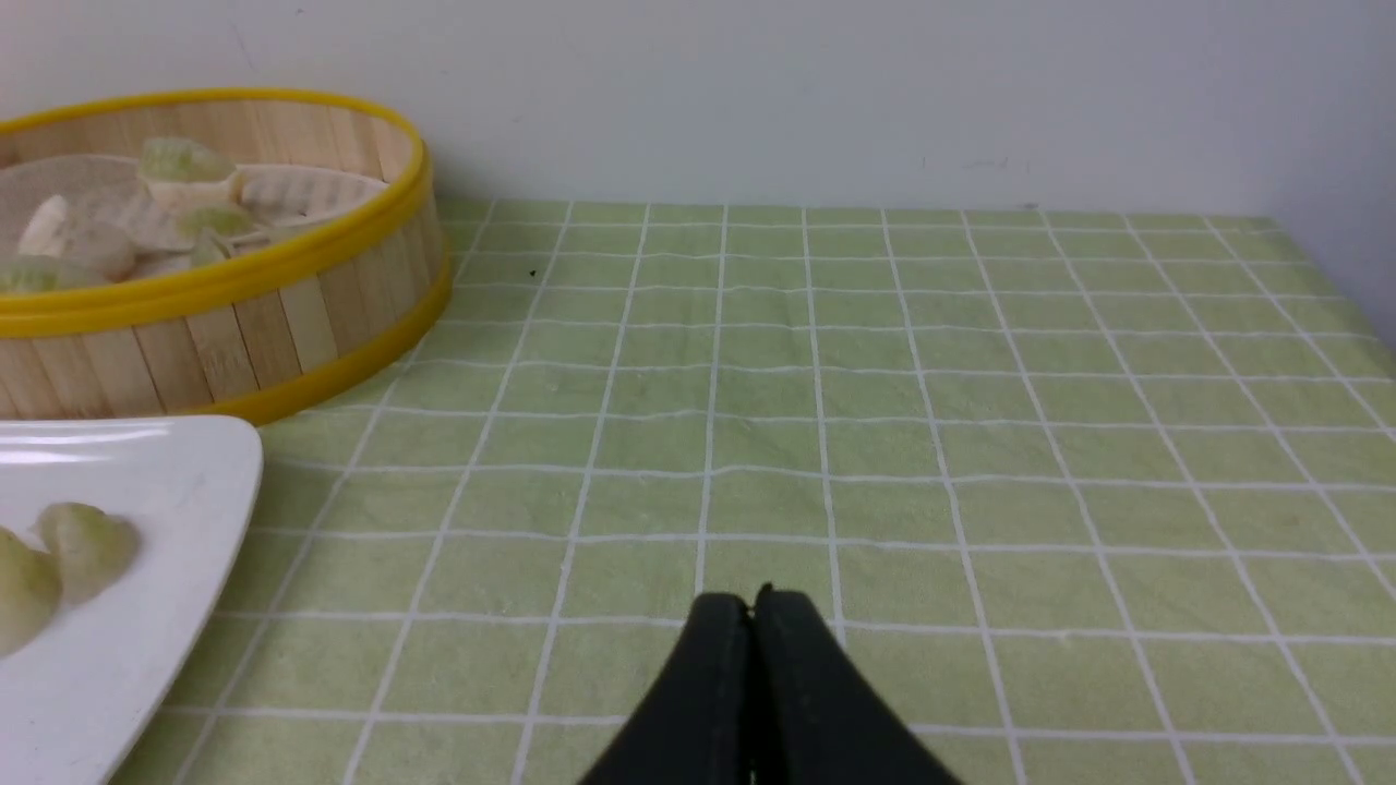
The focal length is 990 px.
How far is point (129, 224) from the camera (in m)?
0.487
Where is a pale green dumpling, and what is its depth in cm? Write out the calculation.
Pixel: (89, 538)
Endpoints: (74, 503), (109, 585)
Size in pixels = √((109 − 74)² + (585 − 503)²) = 89 px
Actual size ≈ 3.1 cm
Distance = focal length × actual size / size in pixels = 990 × 3.1 / 89 = 34.5 cm
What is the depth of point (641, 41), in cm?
55.1
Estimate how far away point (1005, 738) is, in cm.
28.5
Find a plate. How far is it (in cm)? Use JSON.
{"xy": [167, 470], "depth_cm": 37.1}
